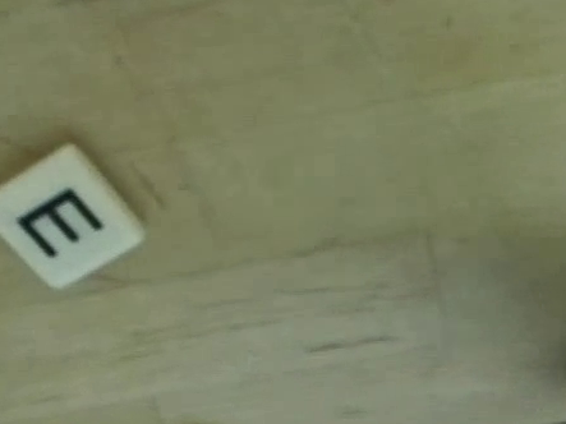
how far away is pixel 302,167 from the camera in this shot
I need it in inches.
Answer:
The camera is 6.1 in from pixel 302,167.
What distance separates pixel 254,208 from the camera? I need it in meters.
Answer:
The depth is 0.159 m.
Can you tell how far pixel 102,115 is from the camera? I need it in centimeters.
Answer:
Pixel 102,115 sits about 15.4 cm away.
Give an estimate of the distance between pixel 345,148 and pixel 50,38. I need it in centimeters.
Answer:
Around 4.6 cm, point to point.
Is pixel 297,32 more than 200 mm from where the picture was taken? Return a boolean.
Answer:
False
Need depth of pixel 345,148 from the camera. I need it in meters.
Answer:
Around 0.152 m.
